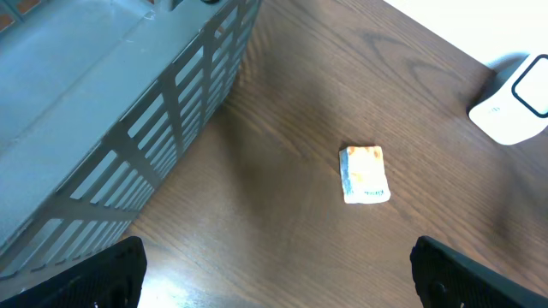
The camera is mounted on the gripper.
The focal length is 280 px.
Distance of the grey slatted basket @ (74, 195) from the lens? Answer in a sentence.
From the look of it, the grey slatted basket is 5.0 inches from the camera.

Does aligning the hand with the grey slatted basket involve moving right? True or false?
false

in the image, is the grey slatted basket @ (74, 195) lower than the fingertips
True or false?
False.

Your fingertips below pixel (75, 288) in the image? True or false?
False.

